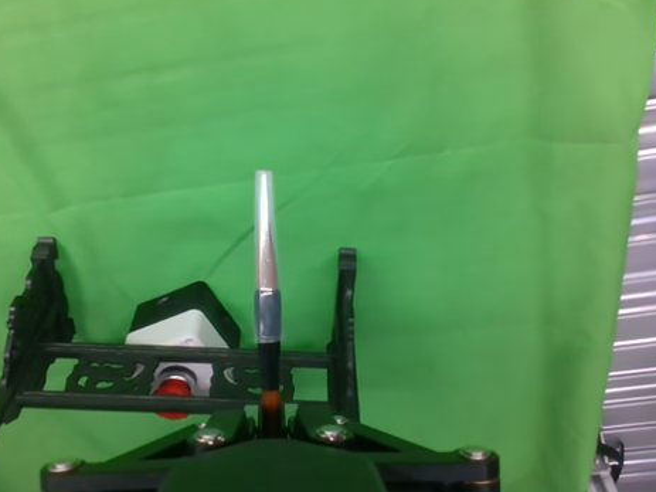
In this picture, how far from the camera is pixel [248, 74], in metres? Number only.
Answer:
0.429
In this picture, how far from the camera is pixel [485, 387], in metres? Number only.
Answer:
0.622
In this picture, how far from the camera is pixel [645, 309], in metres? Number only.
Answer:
0.575
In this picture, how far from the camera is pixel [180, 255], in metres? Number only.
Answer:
0.518
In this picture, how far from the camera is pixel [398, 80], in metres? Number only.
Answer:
0.437
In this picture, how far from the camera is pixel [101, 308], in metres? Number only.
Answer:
0.548
